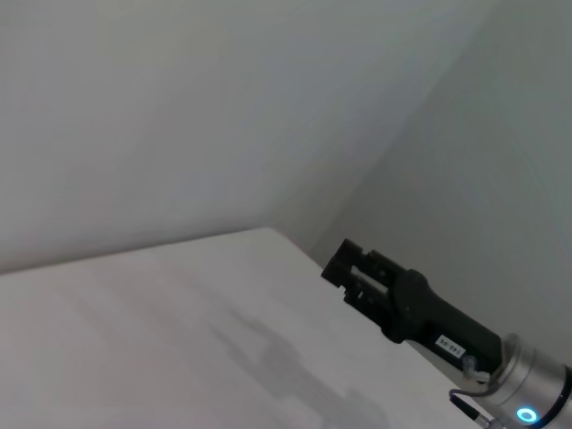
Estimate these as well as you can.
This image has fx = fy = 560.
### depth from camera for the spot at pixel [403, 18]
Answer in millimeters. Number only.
633

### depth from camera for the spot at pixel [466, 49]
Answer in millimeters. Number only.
844

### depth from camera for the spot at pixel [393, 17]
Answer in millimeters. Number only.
615

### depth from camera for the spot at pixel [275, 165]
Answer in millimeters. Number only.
659

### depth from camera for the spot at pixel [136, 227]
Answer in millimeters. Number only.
536

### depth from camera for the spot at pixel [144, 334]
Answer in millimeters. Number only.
451

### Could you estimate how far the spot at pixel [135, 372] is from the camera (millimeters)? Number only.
411

